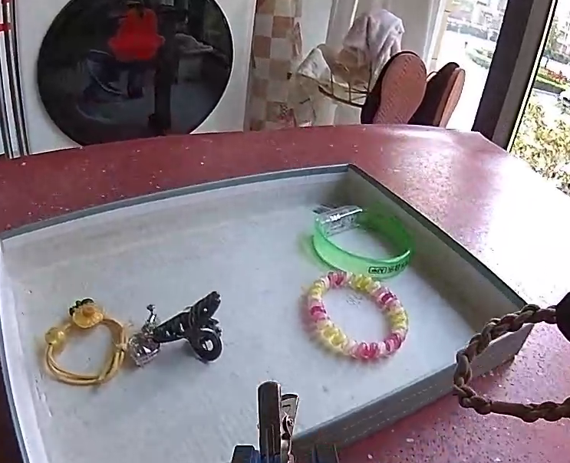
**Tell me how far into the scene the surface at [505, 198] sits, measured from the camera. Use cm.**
50.3 centimetres

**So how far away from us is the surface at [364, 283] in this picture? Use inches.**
12.3 inches

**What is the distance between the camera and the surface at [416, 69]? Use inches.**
36.9 inches

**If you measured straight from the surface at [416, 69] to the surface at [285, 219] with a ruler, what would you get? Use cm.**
70.8 centimetres

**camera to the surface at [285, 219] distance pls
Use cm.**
38.1 centimetres

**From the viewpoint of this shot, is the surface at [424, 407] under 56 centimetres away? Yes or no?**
yes

